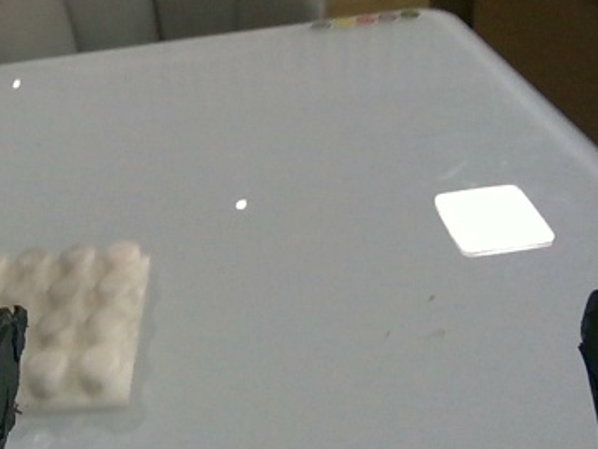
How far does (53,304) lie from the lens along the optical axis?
46.4 centimetres

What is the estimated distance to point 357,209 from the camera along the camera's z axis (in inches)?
21.90

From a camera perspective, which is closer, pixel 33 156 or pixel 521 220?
pixel 521 220

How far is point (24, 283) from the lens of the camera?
1.586 feet

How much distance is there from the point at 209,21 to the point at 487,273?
0.63 meters

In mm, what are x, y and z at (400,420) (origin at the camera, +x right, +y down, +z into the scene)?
(55, 109, 401)

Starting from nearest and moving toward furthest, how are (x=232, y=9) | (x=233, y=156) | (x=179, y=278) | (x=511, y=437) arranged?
(x=511, y=437), (x=179, y=278), (x=233, y=156), (x=232, y=9)

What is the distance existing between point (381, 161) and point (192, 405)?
290mm

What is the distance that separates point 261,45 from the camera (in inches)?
32.06

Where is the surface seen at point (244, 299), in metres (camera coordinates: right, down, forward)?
(-0.039, 0.051, 0.479)

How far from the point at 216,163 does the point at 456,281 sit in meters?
0.24

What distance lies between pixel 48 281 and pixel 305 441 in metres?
0.22

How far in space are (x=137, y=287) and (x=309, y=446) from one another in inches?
6.77

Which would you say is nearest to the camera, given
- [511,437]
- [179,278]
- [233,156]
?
[511,437]

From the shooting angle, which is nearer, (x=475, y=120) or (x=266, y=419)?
(x=266, y=419)

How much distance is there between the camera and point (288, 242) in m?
0.53

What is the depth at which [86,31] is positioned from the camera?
0.96m

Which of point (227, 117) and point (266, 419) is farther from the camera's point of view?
point (227, 117)

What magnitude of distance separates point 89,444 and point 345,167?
32.0 centimetres

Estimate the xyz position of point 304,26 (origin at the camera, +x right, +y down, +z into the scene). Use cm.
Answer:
(0.6, -24.9, 84.8)

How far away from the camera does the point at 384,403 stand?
16.14 inches

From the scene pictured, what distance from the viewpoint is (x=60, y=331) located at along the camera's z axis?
440 millimetres

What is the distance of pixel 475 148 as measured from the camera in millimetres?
620
